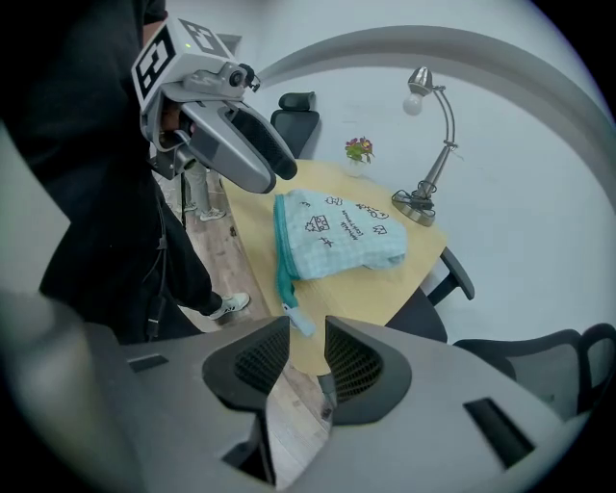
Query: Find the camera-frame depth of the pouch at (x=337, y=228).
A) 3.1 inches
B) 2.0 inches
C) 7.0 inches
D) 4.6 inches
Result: C
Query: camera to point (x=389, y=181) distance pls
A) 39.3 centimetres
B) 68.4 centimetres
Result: B
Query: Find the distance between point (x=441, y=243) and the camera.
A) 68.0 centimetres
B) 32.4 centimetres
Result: B
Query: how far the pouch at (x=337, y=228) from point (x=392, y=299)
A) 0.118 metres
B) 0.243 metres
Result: A
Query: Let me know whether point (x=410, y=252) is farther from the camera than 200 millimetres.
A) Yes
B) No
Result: A
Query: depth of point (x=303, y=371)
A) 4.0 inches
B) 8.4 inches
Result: A
